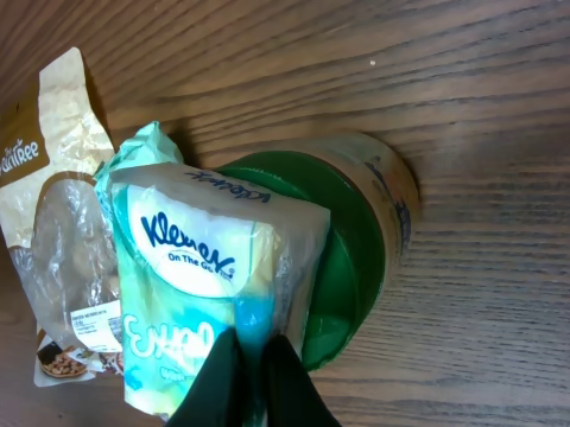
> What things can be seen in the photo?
Tissue packet, round green tub, snack bag, black gripper, wooden surface
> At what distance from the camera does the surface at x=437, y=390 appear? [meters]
0.19 meters.
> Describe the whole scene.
A black gripper reaches in from the bottom edge to a Kleenex tissue packet, which is in front of a round container with a green inside lying on its side. A clear and tan snack bag lies to the left. Everything is on a dark brown wood-grain surface.
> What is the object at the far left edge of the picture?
A tan and clear snack bag
